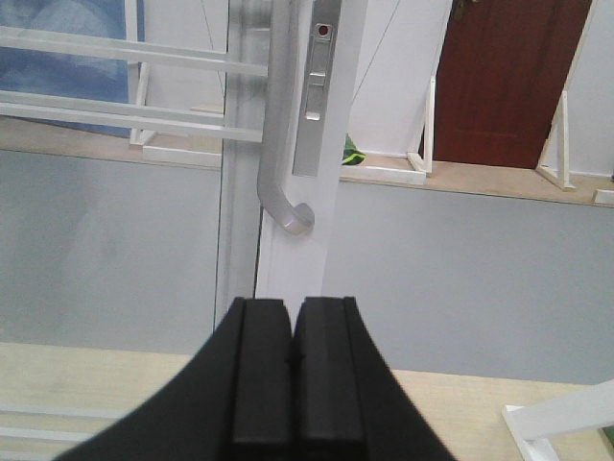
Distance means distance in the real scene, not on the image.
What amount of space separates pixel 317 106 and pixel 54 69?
25.9 cm

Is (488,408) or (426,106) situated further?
(426,106)

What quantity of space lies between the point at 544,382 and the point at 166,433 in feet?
5.188

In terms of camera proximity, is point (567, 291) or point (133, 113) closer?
point (133, 113)

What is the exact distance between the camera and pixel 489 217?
256.2 cm

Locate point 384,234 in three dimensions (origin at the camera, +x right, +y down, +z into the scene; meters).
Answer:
(0.407, 0.111, 2.218)

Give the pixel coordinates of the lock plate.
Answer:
(316,96)

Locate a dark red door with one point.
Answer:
(508, 81)

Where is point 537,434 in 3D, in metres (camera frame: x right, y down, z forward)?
(0.556, 0.517, 1.109)

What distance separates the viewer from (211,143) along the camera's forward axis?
47.3 centimetres

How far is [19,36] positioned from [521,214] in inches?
104.93

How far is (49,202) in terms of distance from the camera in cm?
54.0

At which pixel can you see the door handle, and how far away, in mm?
(271, 175), 436 mm

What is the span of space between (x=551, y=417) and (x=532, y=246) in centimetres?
136.8

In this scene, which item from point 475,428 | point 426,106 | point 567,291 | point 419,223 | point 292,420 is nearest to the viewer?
point 292,420

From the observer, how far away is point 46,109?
47.9 cm

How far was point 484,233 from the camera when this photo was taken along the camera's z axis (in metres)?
2.352

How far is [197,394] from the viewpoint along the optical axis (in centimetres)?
7.8

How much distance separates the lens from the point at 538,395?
52.63 inches

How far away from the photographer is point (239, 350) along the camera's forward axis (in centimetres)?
9.2
